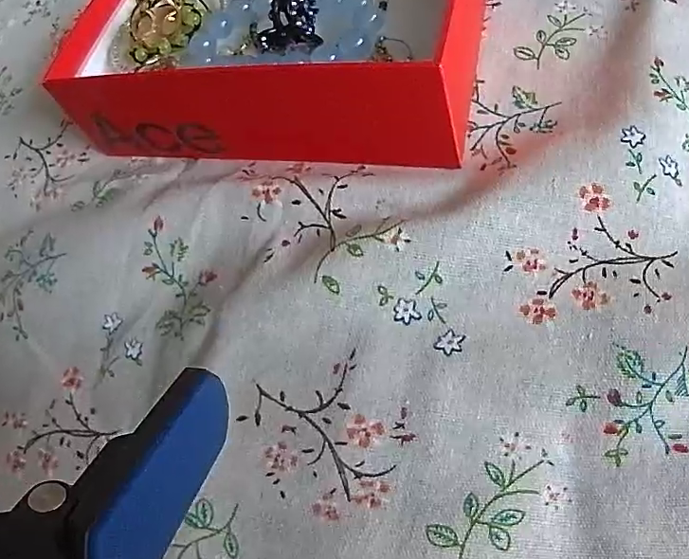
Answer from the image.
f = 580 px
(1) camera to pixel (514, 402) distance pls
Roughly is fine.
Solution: 0.17 metres.
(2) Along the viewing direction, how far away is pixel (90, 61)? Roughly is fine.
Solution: 0.24 metres.
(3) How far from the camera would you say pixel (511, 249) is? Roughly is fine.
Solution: 0.19 metres.
